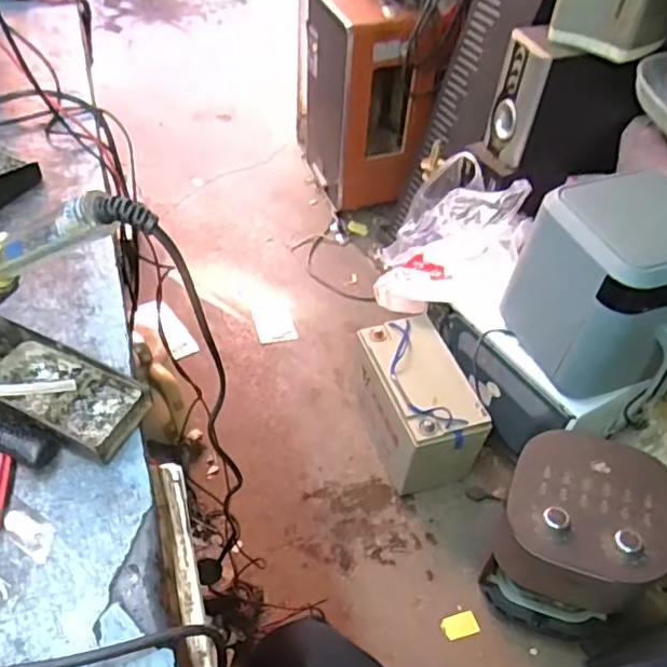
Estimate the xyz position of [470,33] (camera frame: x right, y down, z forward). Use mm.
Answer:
(319, -681, 1621)

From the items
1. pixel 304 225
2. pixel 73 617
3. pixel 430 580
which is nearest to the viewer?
pixel 73 617

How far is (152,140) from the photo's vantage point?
2394 mm

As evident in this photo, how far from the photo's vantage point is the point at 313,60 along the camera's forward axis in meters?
1.964

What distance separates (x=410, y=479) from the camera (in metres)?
1.297

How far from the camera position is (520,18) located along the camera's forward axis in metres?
1.472

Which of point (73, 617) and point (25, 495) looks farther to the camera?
point (25, 495)

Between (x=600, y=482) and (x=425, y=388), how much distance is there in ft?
1.311

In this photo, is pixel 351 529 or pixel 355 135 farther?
pixel 355 135

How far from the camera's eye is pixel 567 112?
141.3 centimetres

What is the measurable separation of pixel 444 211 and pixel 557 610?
0.908m

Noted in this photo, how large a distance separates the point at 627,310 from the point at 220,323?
1.033m

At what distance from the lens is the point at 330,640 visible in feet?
2.117

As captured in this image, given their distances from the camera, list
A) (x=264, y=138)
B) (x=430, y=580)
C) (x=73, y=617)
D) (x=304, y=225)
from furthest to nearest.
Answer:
(x=264, y=138) > (x=304, y=225) > (x=430, y=580) > (x=73, y=617)

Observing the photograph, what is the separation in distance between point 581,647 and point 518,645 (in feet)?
0.396

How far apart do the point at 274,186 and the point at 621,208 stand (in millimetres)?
1222

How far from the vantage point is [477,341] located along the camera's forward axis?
1.363m

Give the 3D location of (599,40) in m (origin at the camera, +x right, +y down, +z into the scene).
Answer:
(0.510, -0.543, 1.330)

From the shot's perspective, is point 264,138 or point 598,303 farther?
point 264,138

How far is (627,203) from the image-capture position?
4.361ft

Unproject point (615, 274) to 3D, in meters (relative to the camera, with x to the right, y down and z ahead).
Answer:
(0.464, -0.084, 1.064)

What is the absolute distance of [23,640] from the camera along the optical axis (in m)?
0.346

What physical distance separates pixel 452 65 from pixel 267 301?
748 millimetres
